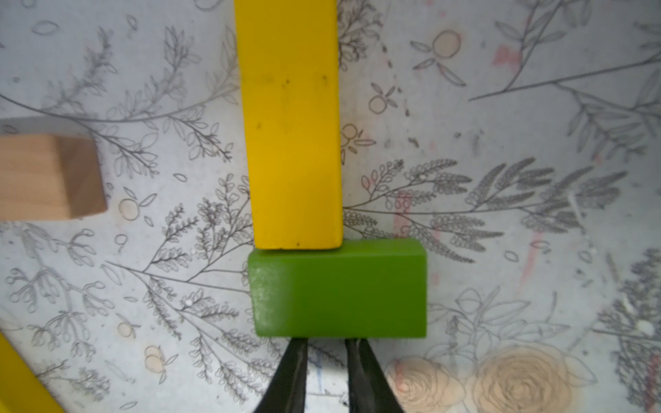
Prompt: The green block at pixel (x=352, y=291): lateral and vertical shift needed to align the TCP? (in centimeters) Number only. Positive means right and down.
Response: +0.8, -3.0

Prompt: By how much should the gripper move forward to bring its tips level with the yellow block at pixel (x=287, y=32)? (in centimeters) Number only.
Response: 1.8

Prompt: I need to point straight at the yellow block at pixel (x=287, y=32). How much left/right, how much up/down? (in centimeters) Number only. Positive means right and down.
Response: -1.2, -10.0

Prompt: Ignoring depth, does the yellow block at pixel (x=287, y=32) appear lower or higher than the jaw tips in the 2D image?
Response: higher

